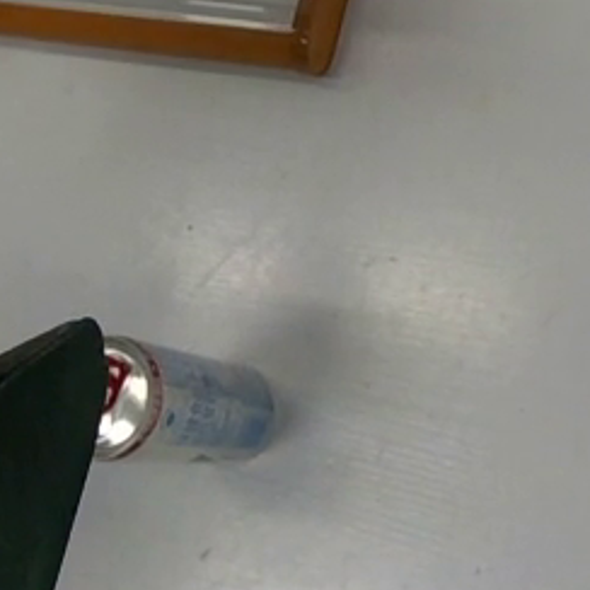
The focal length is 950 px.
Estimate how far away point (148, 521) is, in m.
0.52
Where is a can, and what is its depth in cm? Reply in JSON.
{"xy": [177, 405], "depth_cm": 40.4}
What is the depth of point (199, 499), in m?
0.51
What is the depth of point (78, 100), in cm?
59.1
